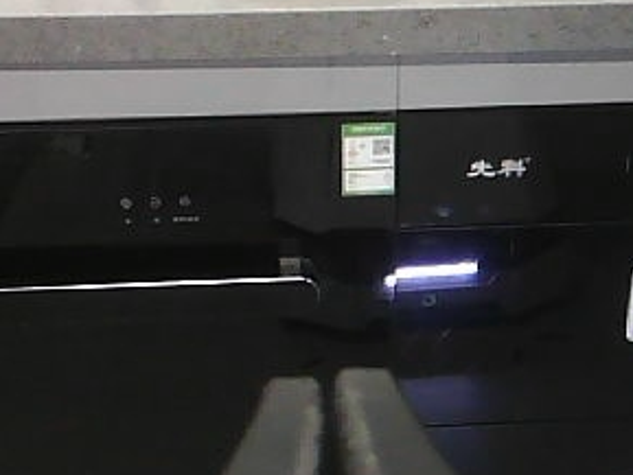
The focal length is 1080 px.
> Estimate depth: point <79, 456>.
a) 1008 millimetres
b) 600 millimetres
a
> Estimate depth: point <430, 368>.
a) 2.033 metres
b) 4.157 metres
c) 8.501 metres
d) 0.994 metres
d
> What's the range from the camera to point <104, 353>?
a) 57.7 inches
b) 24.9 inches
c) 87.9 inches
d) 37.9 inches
d
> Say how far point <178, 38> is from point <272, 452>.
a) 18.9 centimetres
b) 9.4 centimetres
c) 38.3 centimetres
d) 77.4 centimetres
d
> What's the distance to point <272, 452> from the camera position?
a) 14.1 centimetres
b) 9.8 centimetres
b
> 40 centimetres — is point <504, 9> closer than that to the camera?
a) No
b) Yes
a
